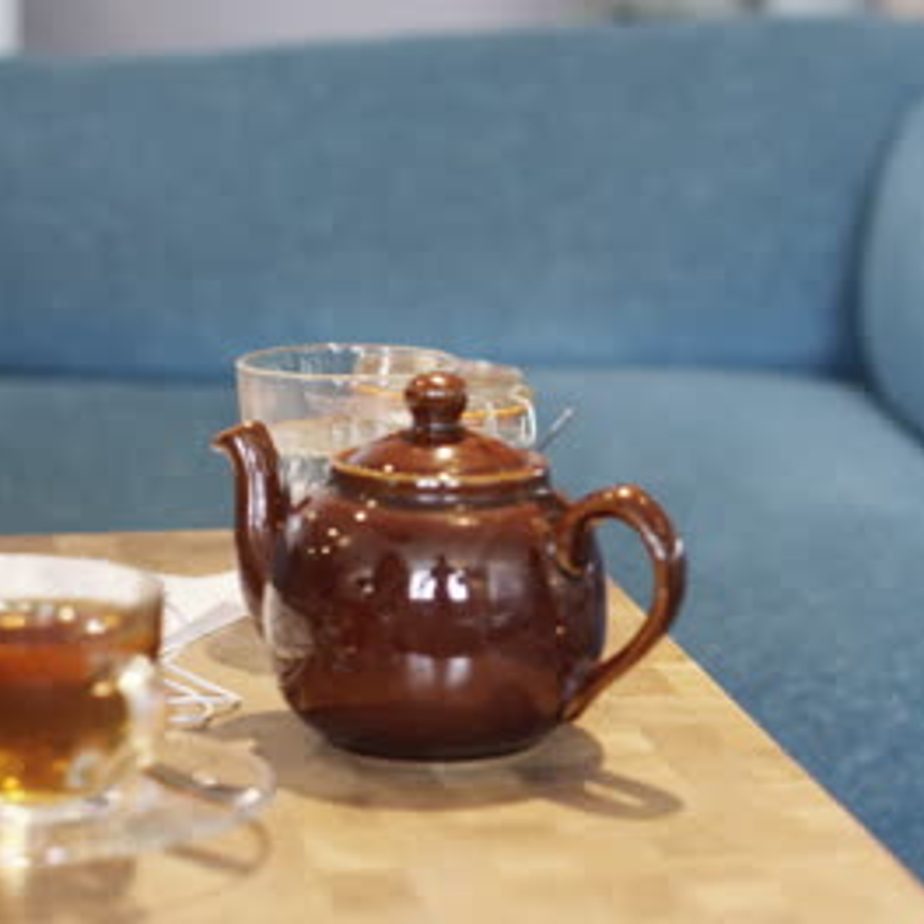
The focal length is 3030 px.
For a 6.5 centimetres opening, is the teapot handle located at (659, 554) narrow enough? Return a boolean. true
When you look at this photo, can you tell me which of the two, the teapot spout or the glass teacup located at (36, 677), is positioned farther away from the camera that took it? the teapot spout
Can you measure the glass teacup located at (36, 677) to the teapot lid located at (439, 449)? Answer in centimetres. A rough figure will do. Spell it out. twenty-one centimetres
